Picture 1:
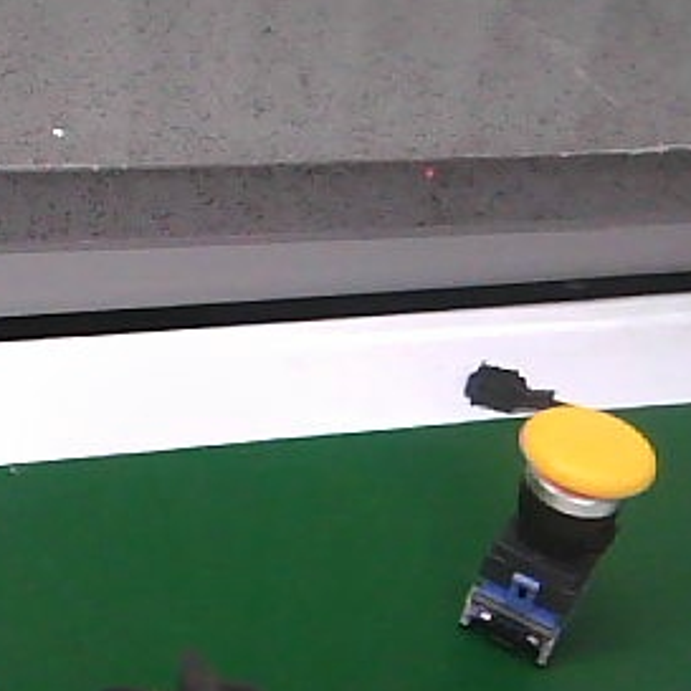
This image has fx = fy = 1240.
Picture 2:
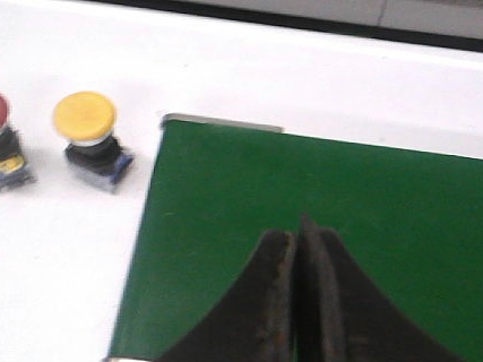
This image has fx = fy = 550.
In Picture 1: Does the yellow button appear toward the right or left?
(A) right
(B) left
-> A
